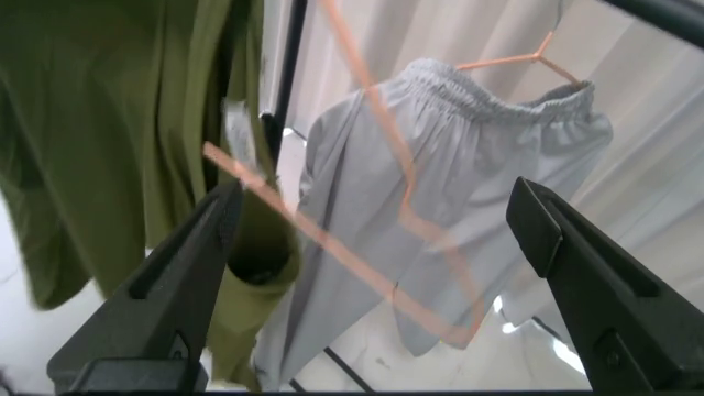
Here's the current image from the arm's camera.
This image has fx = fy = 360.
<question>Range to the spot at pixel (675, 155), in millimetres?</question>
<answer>858 millimetres, roughly.</answer>
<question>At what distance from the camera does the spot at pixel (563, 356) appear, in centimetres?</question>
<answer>It's roughly 135.4 centimetres from the lens.</answer>
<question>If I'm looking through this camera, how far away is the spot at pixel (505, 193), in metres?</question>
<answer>Maybe 0.512 metres.</answer>
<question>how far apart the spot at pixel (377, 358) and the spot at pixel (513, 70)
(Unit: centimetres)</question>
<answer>approx 99.7 centimetres</answer>
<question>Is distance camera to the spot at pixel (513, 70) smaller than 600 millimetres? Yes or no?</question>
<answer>no</answer>
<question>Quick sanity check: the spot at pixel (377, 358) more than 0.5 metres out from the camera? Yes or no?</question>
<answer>yes</answer>
